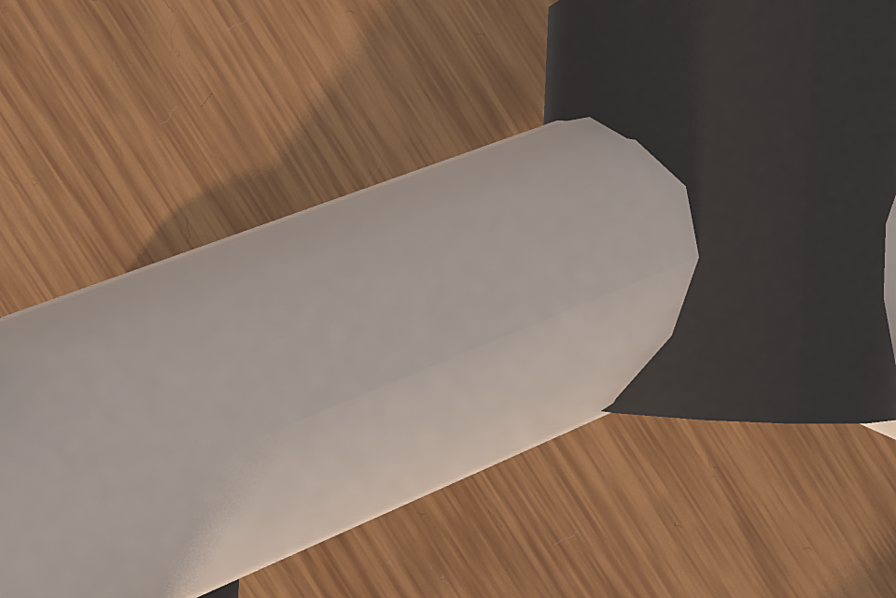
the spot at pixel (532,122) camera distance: 0.669 m.
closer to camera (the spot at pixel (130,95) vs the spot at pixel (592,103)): The spot at pixel (592,103).
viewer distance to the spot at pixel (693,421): 0.671 m.
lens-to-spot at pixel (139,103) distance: 0.669 m.
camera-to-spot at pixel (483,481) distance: 0.671 m.
